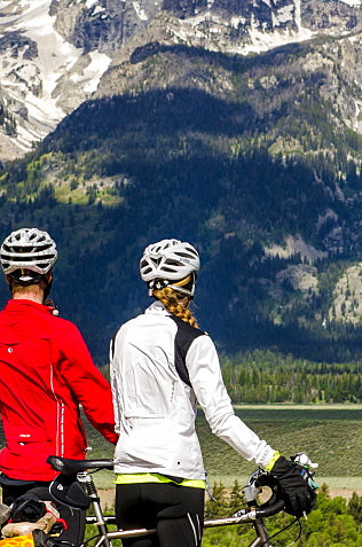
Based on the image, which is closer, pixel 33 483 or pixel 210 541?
pixel 33 483

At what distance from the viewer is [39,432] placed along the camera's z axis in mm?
14122

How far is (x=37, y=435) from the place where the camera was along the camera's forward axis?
14.1m

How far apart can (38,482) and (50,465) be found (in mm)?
521

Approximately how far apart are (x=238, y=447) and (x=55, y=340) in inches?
93.6

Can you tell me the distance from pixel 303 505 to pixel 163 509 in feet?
4.60

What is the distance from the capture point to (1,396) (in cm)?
1437

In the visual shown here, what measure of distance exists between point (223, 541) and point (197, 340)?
4395cm

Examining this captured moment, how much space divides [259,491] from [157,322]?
209 centimetres

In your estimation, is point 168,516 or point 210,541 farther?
point 210,541

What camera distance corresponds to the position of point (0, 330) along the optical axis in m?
14.3

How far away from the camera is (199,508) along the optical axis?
13347mm

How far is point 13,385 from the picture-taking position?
14.2 m

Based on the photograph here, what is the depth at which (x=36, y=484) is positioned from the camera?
46.1 feet

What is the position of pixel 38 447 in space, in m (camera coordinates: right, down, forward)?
(-1.53, 1.87, 14.11)

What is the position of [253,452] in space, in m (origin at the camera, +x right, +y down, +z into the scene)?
(0.70, 1.74, 12.85)

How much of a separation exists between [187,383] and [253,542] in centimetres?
189

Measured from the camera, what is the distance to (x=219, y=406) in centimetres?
1318

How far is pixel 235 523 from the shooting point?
537 inches

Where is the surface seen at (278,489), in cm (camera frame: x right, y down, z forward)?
(97, 214, 1319)

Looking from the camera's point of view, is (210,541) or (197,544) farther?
(210,541)
